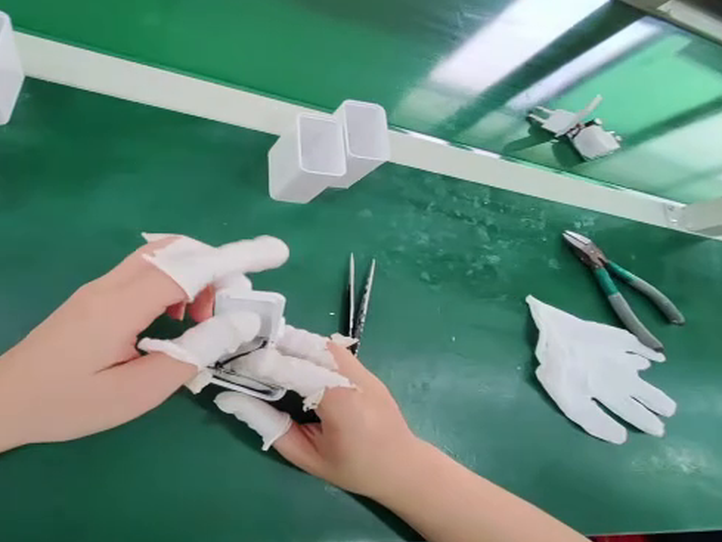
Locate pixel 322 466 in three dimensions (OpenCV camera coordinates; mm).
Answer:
(-22, 131, 234)

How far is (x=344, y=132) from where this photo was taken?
0.985 ft

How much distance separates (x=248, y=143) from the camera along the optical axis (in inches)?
12.89

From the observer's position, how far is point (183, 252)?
7.05 inches

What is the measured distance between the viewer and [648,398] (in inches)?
17.14

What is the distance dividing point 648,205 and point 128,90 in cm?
52.3

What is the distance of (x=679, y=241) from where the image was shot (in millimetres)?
550

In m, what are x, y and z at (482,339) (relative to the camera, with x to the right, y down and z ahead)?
(0.087, 0.069, 0.377)

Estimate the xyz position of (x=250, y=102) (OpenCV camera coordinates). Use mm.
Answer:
(-78, -155, 309)

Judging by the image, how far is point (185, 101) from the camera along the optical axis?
0.291 meters

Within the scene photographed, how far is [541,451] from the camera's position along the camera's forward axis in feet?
1.193

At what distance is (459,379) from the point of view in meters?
0.353

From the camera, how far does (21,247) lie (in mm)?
230
